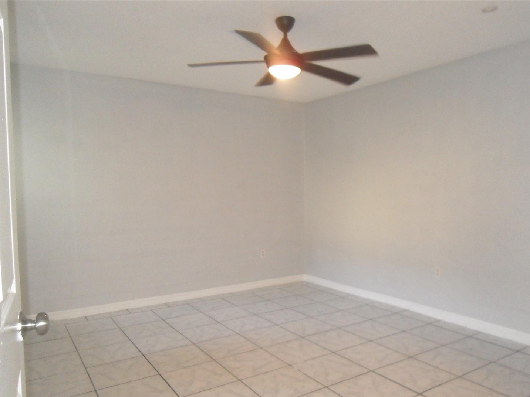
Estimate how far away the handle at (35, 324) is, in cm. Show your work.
Edges: (18, 321), (49, 321)
Real size ≈ 7.4 cm
Size in the image = 49 − 18 = 31 px
Focal length ≈ 410 px
Depth = focal length × real size ÷ size in the image = 410 × 7.4 ÷ 31 = 97.9 cm
